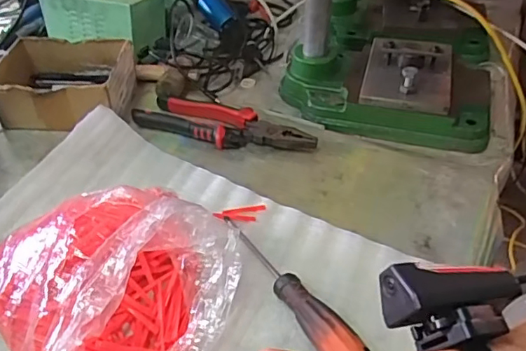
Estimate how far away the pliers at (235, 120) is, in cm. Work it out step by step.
Edge pixels: (131, 111), (317, 146)
Physical size parallel to the image plane ≈ 23.0 cm
Size in pixels = √((317 − 131)² + (146 − 111)²) = 189 px
Focal length ≈ 540 px
Depth = focal length × physical size / size in pixels = 540 × 23.0 / 189 = 65.7 cm
